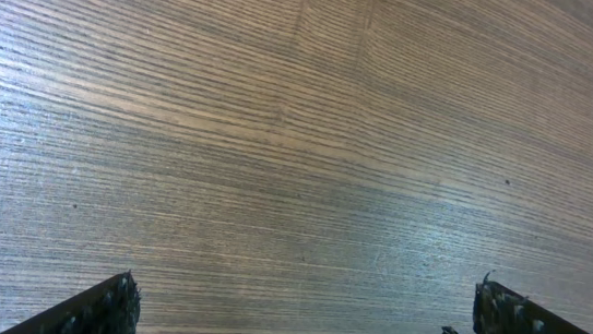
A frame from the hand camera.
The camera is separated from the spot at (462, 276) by 21 centimeters.
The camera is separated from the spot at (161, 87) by 16 centimeters.
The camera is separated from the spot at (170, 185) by 16 centimeters.
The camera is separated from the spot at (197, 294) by 16 centimeters.
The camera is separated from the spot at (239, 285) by 17 centimeters.
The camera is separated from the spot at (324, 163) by 18 centimeters.
